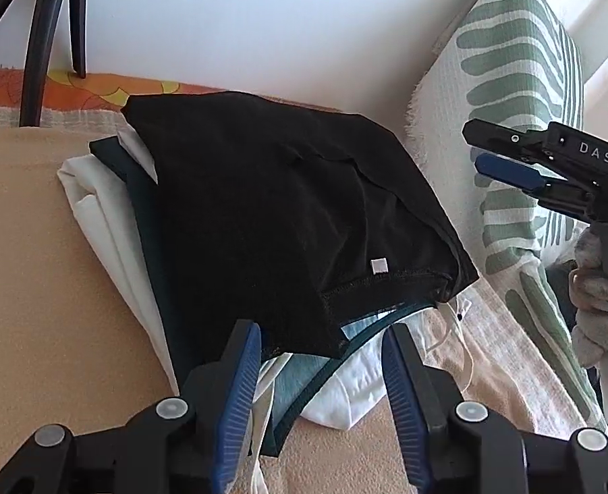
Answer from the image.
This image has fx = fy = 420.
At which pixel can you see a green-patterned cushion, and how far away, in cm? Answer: (514, 105), 53.2 cm
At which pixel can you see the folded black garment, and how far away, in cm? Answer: (285, 220), 21.2 cm
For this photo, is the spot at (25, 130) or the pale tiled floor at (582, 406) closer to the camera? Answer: Not in the image
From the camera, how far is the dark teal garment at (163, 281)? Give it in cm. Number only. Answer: 19.9
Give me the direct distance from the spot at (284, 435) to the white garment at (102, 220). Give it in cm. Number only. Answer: 15.4
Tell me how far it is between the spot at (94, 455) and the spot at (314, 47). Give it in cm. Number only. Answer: 53.7
